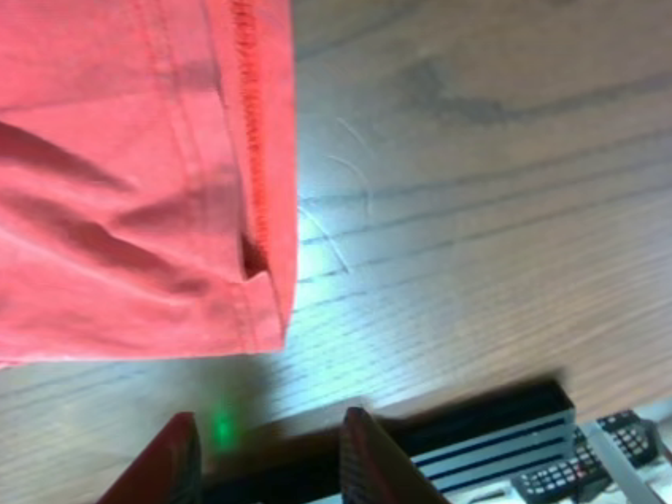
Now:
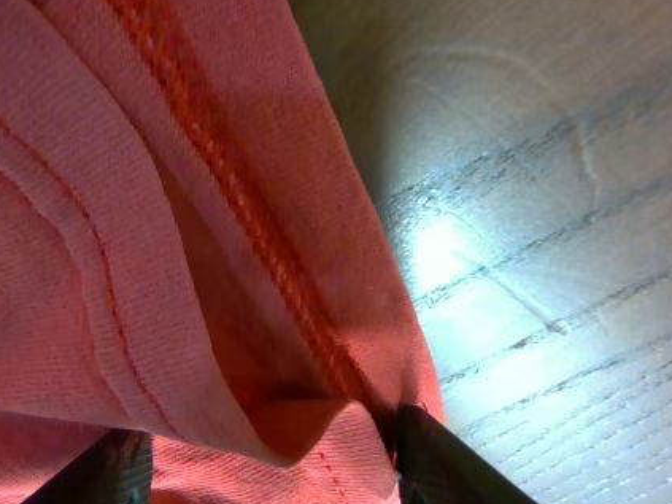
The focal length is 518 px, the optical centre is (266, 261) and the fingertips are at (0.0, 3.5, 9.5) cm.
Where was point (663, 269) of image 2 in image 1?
[387, 257]
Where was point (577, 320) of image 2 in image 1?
[354, 269]
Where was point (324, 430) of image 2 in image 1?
[254, 277]
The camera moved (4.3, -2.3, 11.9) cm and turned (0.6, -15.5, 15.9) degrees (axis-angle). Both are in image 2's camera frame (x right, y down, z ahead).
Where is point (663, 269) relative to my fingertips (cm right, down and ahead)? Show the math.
Match in image 1: (387, 257)
Lens distortion: small
With the camera's turn undone = (387, 257) rotated by (-0.6, 15.5, -15.9) degrees = (541, 205)
Shift in x = 541 - 663 = -122 px
Pixels from centre = 541 - 266 = 275 px
Depth = (focal length * move right - pixels from centre * move ahead) / shift = (518 * 4.3 - 275 * 11.9) / (-122) = (2227.4 - 3272.5) / (-122) = -1045.1 / (-122) = 8.6 cm
Right of the camera = (x - centre x) * depth / focal length = (663 - 266) * 8.6 / 518 = 6.6 cm
Down from the camera = (y - centre y) * depth / focal length = (269 - 261) * 8.6 / 518 = 0.1 cm
From the fingertips = (right, down, depth) - fingertips = (6.6, 0.1, 8.6) - (0.0, 3.5, 9.5) = (6.6, -3.4, -0.9) cm
Between the fingers? no
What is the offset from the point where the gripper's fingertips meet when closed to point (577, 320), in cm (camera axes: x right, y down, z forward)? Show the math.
Match in image 1: (354, 269)
Lens distortion: small
With the camera's turn undone = (354, 269) rotated by (-0.6, 15.5, -15.9) degrees = (507, 228)
Shift in y = 228 - 320 = -92 px
Pixels from centre = 228 - 261 = -33 px
Depth = (focal length * move down - pixels from centre * move ahead) / shift = (518 * (-2.3) - (-33) * 11.9) / (-92) = (-1191.4 - (-392.7)) / (-92) = -798.7 / (-92) = 8.7 cm
Right of the camera = (x - centre x) * depth / focal length = (577 - 266) * 8.7 / 518 = 5.2 cm
Down from the camera = (y - centre y) * depth / focal length = (320 - 261) * 8.7 / 518 = 1.0 cm
From the fingertips = (right, down, depth) - fingertips = (5.2, 1.0, 8.7) - (0.0, 3.5, 9.5) = (5.2, -2.5, -0.8) cm
Between the fingers? no
